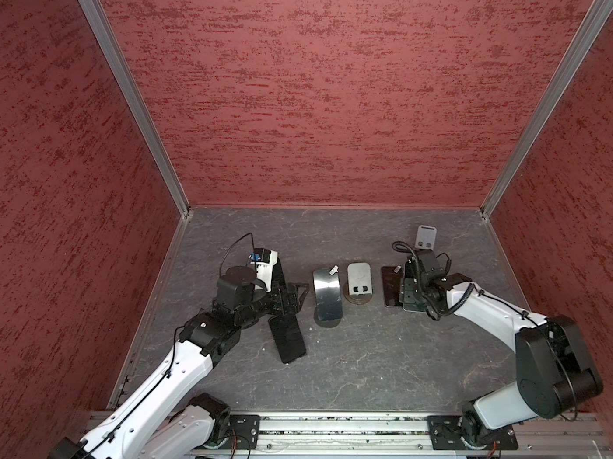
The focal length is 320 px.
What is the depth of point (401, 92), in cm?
90.2
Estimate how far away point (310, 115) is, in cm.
96.3
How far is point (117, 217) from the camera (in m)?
0.87
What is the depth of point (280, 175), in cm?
114.4
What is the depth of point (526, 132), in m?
0.99
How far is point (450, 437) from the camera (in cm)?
74.6
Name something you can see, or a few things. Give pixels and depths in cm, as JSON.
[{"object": "purple round base phone stand", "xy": [425, 239], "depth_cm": 103.9}, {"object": "aluminium front rail", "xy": [281, 433], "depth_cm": 76.6}, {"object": "dark round centre stand", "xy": [329, 317], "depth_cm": 88.5}, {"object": "reflective phone on centre stand", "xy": [328, 312], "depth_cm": 88.9}]
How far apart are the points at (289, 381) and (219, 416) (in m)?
0.22
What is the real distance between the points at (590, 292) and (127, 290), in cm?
124.3
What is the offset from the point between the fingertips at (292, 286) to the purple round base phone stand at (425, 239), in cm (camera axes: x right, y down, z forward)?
41.2, -11.5, 26.4
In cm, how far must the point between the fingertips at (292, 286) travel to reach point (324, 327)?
22.2
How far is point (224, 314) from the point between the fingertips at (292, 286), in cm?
22.4
